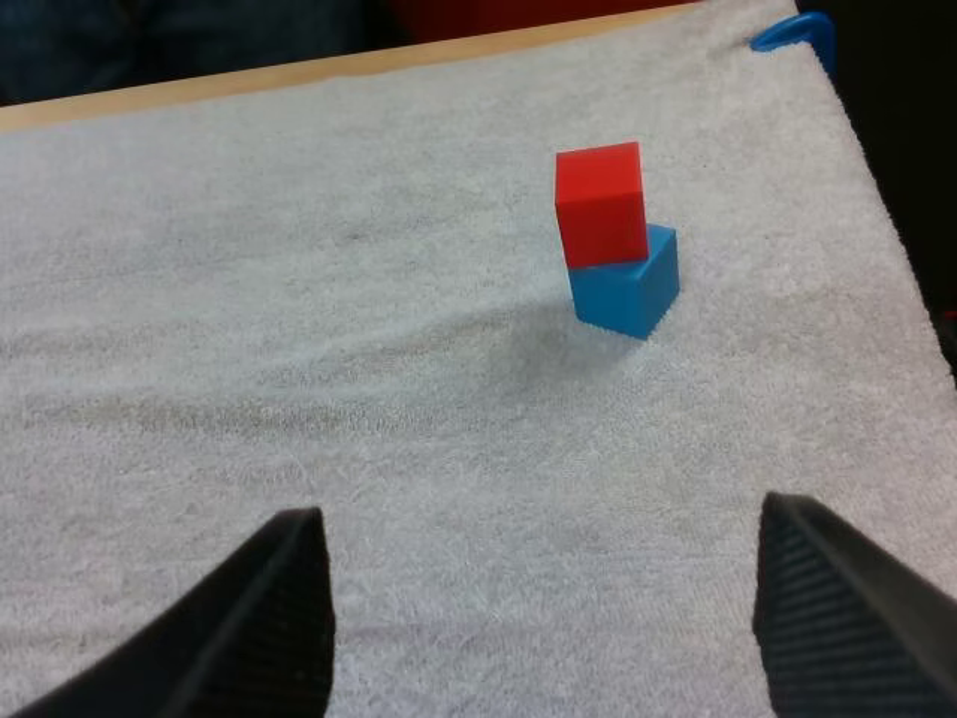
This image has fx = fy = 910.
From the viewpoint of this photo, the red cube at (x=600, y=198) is 39.5cm away.
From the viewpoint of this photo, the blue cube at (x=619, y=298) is 42.6cm away.
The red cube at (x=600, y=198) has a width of 3.7cm.
